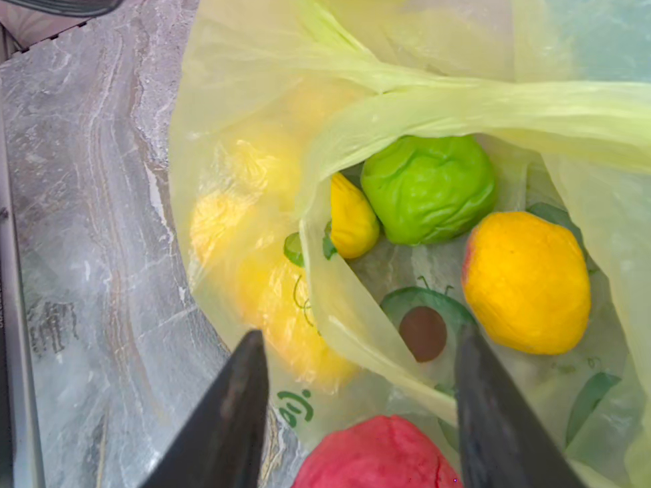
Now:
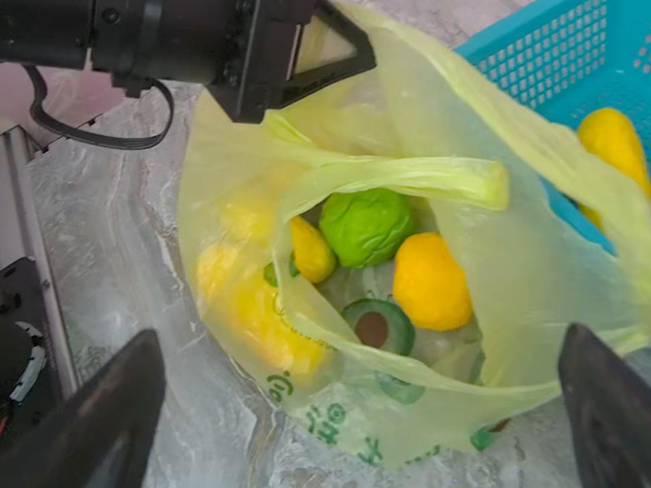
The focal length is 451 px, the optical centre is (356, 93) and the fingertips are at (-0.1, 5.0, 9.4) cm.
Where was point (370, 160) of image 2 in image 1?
[474, 85]
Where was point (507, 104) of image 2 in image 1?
out of view
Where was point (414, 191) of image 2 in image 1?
[545, 144]
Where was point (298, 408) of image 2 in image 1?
[318, 440]
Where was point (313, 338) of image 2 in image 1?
[352, 360]
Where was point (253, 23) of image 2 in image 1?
out of view
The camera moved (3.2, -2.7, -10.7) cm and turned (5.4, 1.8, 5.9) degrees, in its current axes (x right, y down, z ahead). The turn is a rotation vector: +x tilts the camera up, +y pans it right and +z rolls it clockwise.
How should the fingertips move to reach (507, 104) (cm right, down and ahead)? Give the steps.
Same point in image 1: out of view, so can't triangulate
Depth ≈ 21.8 cm
Right of the camera = (x − centre x) × depth / focal length = (507 − 356) × 21.8 / 451 = 7.3 cm
Down from the camera = (y − centre y) × depth / focal length = (104 − 93) × 21.8 / 451 = 0.5 cm
Offset = (right, down, depth) − fingertips = (7.3, 0.5, 21.8) − (-0.1, 5.0, 9.4) = (7.4, -4.5, 12.4) cm
Between the fingers? no
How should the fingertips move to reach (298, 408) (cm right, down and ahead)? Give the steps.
Same point in image 1: (318, 440)
Lens distortion: small
With the camera's turn undone = (318, 440) rotated by (-5.4, -1.8, -5.9) degrees = (341, 517)
Shift in y = 517 − 408 = 109 px
Pixels from centre = 517 − 93 = 424 px
Depth = (focal length × move down − pixels from centre × move ahead) / shift = (451 × (-2.7) − 424 × (-10.7)) / 109 = (-1217.7 − (-4536.8)) / 109 = 3319.1 / 109 = 30.5 cm
Right of the camera ≈ -4.0 cm
Down from the camera ≈ 20.0 cm
Offset = (right, down, depth) − fingertips = (-4.0, 20.0, 30.5) − (-0.1, 5.0, 9.4) = (-3.9, 15.0, 21.1) cm
Between the fingers? no
